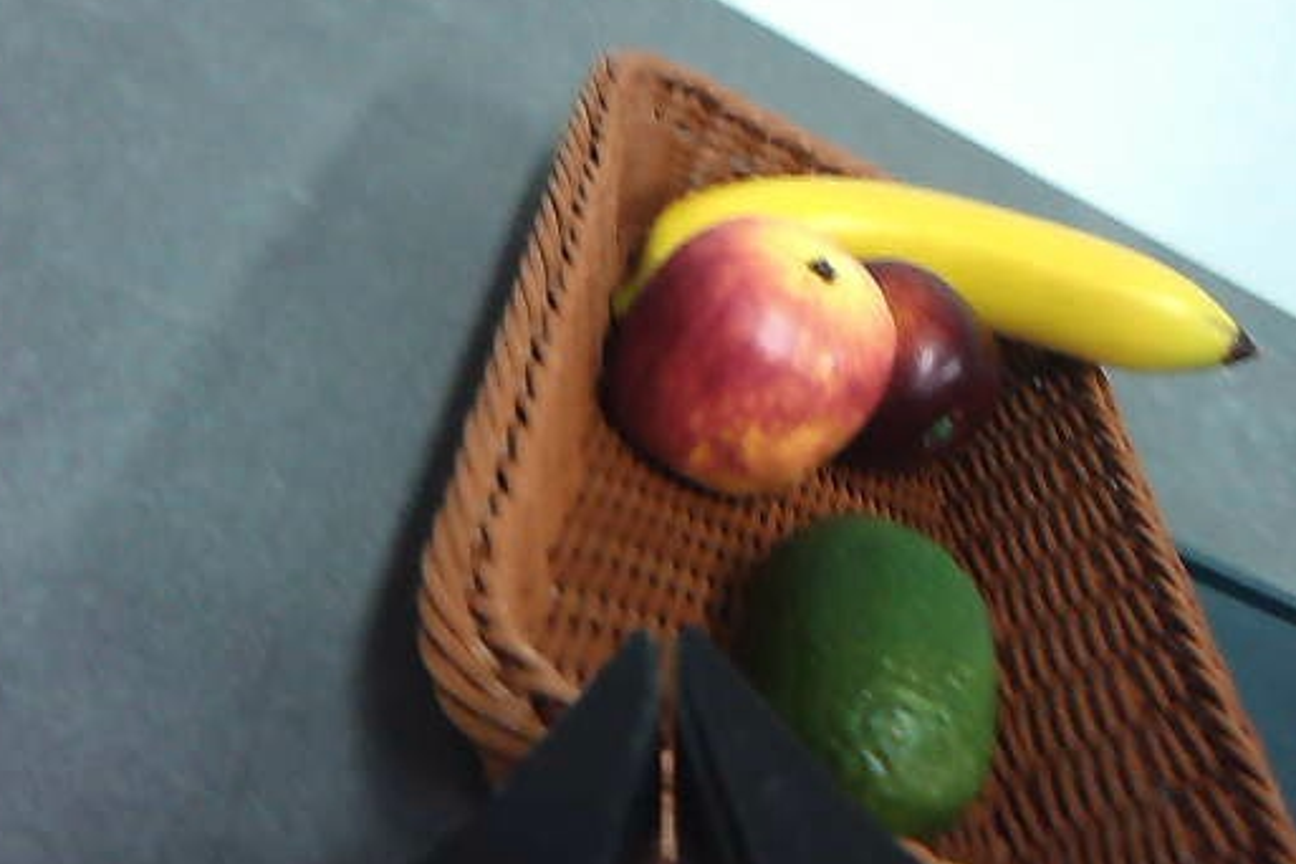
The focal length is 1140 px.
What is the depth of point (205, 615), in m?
0.229
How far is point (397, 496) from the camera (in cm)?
27.6
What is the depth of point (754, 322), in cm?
28.1
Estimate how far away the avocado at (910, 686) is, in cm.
24.4
